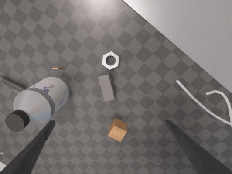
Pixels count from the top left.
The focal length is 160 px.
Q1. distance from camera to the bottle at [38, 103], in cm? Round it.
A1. 25 cm.

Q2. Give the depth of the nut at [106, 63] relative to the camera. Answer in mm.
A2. 319 mm.

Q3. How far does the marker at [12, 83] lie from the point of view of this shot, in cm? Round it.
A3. 35 cm.

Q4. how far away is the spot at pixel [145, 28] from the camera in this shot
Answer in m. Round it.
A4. 0.31 m.

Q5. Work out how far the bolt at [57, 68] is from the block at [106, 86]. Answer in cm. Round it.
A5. 12 cm.

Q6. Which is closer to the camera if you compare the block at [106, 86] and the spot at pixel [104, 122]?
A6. The block at [106, 86].

